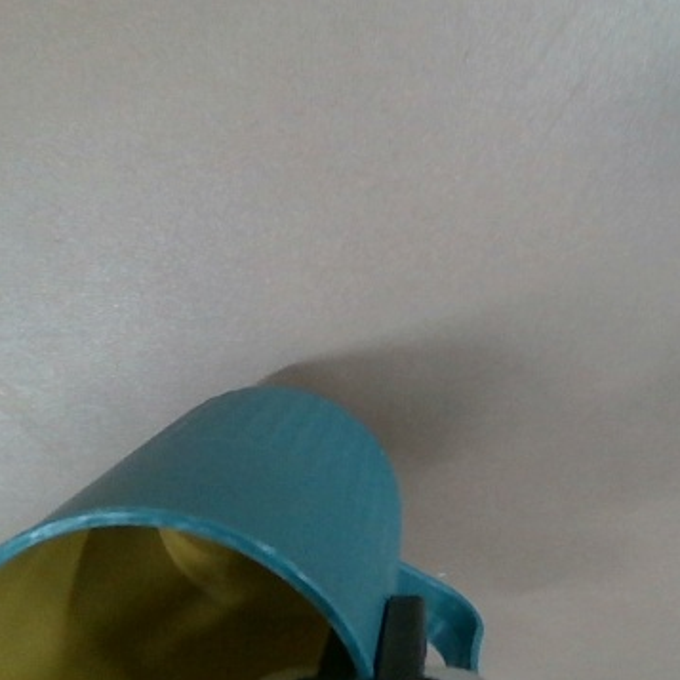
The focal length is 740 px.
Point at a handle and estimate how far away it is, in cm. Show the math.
Location: (456, 629)
Opposite edges: (412, 566), (477, 662)
Apparent size = √((477 − 412)² + (662 − 566)²) = 116 px
True size ≈ 3.2 cm
Distance = focal length × true size ÷ apparent size = 740 × 3.2 ÷ 116 = 20.4 cm
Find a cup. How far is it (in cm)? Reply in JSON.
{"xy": [202, 572], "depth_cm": 22.7}
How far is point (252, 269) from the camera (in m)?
0.23
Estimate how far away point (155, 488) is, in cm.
13.3
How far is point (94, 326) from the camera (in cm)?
23.1
